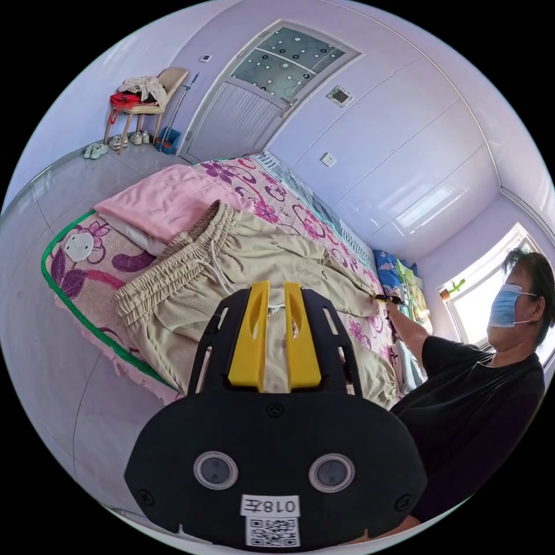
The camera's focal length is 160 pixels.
> How far would I have to move to get from the spot at pixel x=286, y=181 to the folded pink cloth located at x=167, y=200 in a straight line (mm)?
It comes to 957 mm.
> Depth reading at the yellow-beige long pants located at x=248, y=260 (mm)?
The depth is 370 mm.
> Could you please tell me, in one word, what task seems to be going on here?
Folding
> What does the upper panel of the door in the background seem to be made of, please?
It seems to be made of patterned glass.
> How much greater is the camera distance to the spot at pixel x=216, y=182 than to the folded pink cloth located at x=167, y=200 (mm)?
Just about 148 mm.
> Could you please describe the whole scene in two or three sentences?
A black gripper with yellow jaws is held over a pair of beige pants spread out on a bed with a floral cover. A person wearing a blue face mask and a black top is at the right, near a bright window. In the background there are pale lilac walls, a door with a patterned glass panel, and a chair with clothes piled on it.
